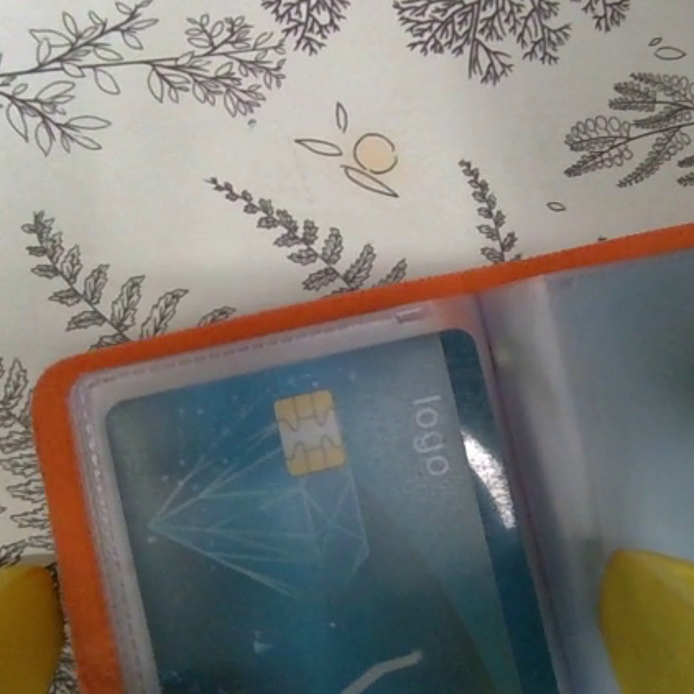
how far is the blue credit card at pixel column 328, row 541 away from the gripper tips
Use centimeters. 0.9
